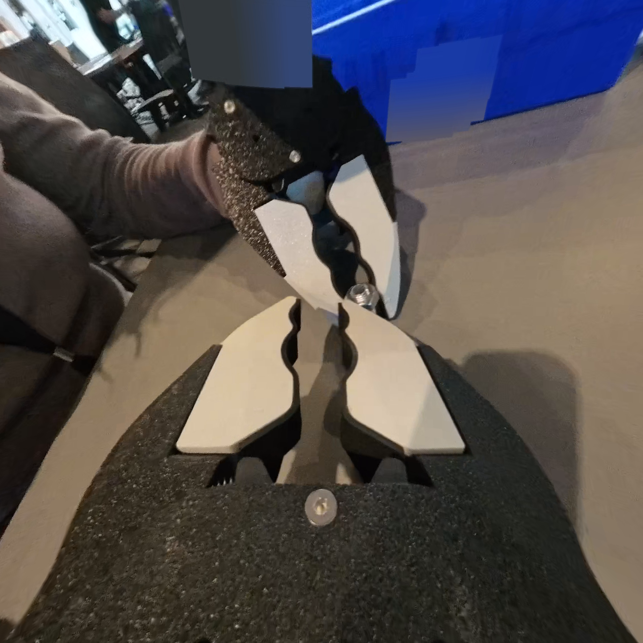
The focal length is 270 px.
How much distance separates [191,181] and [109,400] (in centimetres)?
20.4

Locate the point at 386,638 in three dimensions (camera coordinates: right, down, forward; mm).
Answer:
(9, 42, 36)

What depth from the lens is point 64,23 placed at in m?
3.467

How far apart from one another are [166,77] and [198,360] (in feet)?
12.573

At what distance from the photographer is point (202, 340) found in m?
0.219

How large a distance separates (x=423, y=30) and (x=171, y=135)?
3.648 meters

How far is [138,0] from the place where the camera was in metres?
2.331

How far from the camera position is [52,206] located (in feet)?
0.836

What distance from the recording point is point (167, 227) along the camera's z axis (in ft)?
1.011

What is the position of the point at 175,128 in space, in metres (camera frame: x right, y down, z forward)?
(-1.635, -2.173, 3.031)

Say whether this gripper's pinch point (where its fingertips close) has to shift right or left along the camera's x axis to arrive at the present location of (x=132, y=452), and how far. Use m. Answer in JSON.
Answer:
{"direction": "left", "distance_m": 0.042}

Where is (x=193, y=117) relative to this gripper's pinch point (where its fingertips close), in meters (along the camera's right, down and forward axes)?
(-1.478, -2.352, 2.979)

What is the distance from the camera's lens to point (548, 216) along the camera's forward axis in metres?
0.178

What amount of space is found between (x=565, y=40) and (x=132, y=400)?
0.421 m

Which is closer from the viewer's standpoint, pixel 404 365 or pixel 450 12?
pixel 404 365

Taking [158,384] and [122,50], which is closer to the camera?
[158,384]

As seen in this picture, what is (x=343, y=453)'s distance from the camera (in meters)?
0.142

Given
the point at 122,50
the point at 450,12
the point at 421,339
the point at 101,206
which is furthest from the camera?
the point at 122,50

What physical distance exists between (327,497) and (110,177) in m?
0.371

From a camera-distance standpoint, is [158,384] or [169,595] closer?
[169,595]

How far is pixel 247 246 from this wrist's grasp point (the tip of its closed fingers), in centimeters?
15.8

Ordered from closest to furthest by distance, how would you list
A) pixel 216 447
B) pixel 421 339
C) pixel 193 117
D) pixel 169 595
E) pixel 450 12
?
pixel 169 595
pixel 216 447
pixel 421 339
pixel 450 12
pixel 193 117

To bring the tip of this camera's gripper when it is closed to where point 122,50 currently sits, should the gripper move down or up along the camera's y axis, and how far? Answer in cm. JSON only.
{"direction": "up", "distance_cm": 241.1}

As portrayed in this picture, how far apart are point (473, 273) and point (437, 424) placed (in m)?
0.139

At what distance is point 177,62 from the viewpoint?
272.0cm

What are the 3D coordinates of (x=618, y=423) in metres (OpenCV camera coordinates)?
(0.126, 0.043, 0.115)

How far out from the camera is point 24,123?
24.4cm
